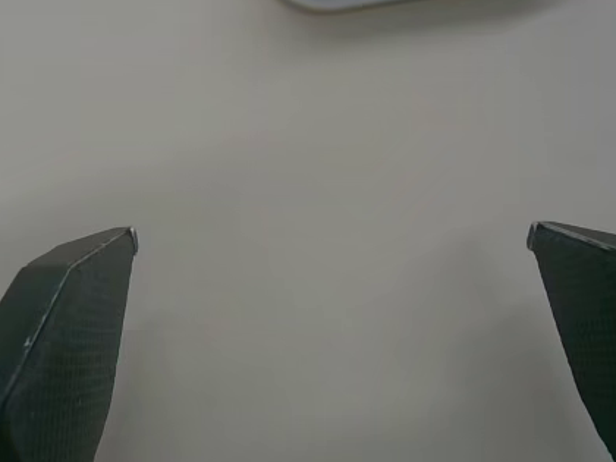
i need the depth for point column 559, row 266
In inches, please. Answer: 3.8 inches
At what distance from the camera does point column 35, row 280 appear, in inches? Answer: 2.7 inches
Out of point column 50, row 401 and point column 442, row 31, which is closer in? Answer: Point column 50, row 401
